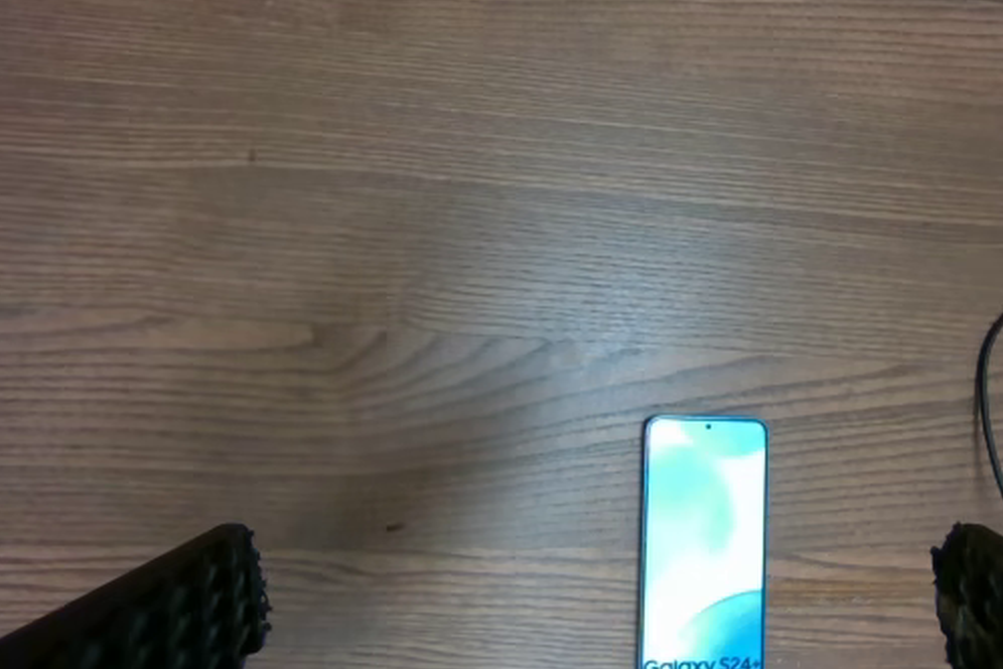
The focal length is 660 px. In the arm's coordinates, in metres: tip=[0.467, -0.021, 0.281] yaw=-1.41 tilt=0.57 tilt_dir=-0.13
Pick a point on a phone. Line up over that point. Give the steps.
Phone: at (703, 450)
Spot straight below the gripper: (489, 430)
Error right in the picture ≈ 0.124 m
Error up in the picture ≈ -0.010 m
Picture right, in the arm's axes = (cos(yaw), sin(yaw)) = (cos(-1.41), sin(-1.41)) = (0.160, -0.987)
Picture up, in the arm's axes = (-sin(yaw), cos(yaw)) = (0.987, 0.160)
Move = error right × picture right + error up × picture up = 0.124 × (0.160, -0.987) + (-0.010) × (0.987, 0.160) = (0.010, -0.124) m
Target = tip + move = (0.467, -0.021) + (0.010, -0.124) = (0.477, -0.145) m
Length of the move = √(0.010² + (-0.124)²) = 0.124 m
Lined up before moving (within 0.02 m)? 0.124 ≥ 0.02, so no
